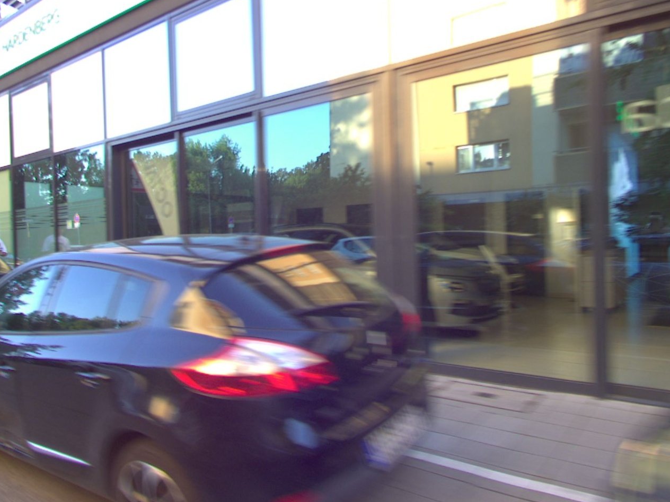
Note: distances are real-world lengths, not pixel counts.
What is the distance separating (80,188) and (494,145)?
51.0 meters

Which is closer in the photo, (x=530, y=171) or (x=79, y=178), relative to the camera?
(x=530, y=171)

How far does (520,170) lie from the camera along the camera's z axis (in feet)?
15.6

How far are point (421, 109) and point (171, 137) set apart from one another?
399cm

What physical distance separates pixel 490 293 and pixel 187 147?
451 centimetres

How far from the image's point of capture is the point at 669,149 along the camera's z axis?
16.3m

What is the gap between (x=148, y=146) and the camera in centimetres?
793

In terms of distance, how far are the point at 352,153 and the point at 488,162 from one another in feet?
79.7

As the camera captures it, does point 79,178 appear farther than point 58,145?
Yes

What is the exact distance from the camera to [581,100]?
4574mm

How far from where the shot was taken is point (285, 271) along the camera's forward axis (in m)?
2.45

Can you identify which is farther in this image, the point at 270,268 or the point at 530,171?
the point at 530,171

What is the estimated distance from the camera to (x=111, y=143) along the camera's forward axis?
321 inches

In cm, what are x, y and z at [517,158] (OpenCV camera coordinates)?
(155, -78, 479)

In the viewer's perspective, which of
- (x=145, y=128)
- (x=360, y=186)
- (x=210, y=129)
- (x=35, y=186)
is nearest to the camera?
(x=210, y=129)

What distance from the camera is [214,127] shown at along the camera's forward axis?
6.88 meters

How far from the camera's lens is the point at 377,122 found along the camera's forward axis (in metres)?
5.48

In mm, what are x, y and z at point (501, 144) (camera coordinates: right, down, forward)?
(1435, -908, 4849)

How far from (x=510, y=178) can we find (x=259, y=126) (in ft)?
9.78

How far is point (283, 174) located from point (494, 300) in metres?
10.8

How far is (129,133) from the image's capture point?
783cm

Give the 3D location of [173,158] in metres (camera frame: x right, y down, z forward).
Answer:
(-2.55, -1.43, 8.06)

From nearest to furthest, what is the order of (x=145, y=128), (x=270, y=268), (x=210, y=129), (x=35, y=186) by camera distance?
(x=270, y=268) < (x=210, y=129) < (x=145, y=128) < (x=35, y=186)
